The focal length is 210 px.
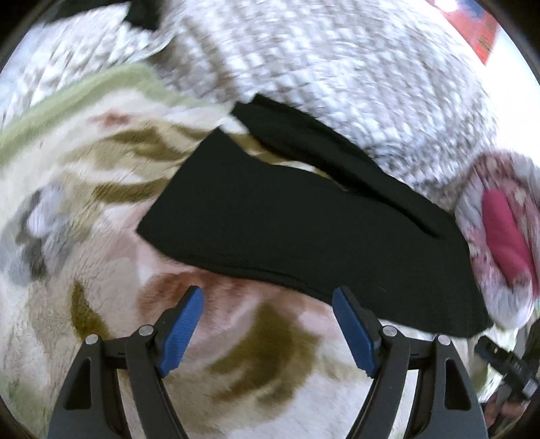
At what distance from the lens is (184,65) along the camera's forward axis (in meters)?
0.27

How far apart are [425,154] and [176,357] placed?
0.56 metres

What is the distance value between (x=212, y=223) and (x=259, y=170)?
0.291 ft

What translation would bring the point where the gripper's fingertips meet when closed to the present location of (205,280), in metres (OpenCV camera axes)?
(-0.043, -0.001, 0.006)

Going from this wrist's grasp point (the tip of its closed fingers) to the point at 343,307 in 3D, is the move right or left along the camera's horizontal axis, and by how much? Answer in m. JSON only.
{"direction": "right", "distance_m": 0.038}

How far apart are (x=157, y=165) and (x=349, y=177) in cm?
24.5

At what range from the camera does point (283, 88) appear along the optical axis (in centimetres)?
30.9

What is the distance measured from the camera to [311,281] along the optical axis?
0.472 feet

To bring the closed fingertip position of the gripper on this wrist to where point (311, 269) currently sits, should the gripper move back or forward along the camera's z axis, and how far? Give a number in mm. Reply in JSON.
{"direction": "forward", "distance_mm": 21}

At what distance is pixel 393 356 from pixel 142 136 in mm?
224

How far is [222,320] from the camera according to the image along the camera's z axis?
0.12 m

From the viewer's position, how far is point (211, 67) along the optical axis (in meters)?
0.28

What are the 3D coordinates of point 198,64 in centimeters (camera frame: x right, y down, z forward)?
(-12.5, -30.2, 26.8)

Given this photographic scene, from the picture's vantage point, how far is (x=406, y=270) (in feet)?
0.63

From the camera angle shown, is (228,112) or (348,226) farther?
(228,112)

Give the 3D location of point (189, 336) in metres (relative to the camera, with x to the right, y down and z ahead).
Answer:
(-0.038, 0.052, 0.087)

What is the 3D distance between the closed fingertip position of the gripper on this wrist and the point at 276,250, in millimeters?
32

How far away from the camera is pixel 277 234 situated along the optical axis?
0.540ft

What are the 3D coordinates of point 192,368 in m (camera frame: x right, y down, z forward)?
(-0.043, 0.079, 0.095)

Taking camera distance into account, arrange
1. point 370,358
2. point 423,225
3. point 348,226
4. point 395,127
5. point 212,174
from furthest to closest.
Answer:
point 395,127, point 423,225, point 348,226, point 212,174, point 370,358

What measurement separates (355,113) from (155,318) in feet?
1.42

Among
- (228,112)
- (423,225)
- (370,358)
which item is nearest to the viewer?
(370,358)

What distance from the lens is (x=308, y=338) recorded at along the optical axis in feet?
0.40

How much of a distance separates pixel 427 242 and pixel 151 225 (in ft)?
1.14

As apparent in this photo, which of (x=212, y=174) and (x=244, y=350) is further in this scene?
(x=212, y=174)

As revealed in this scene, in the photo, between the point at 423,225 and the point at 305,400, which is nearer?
the point at 305,400

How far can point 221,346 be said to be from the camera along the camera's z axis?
0.361 feet
